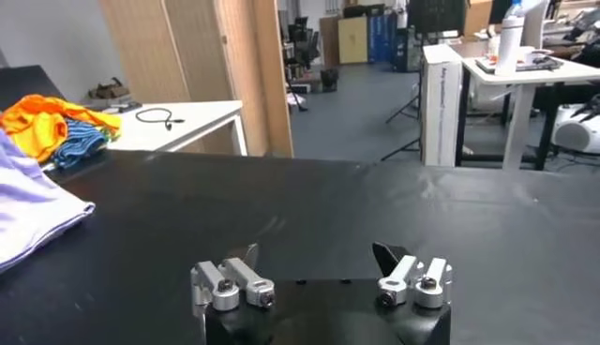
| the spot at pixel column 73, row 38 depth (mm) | 3456 |
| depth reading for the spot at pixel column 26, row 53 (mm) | 3089 |
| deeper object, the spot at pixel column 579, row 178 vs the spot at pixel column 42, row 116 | spot at pixel column 42, row 116 |
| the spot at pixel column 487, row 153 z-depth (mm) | 2372 |
